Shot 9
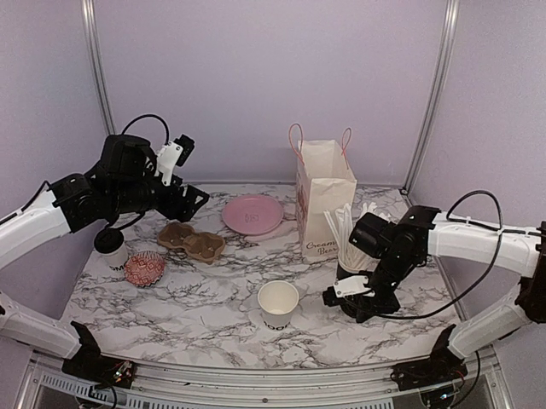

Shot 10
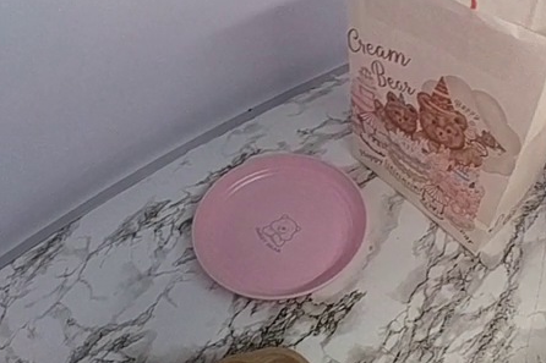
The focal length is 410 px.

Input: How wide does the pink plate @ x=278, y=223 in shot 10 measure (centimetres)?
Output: 19.5
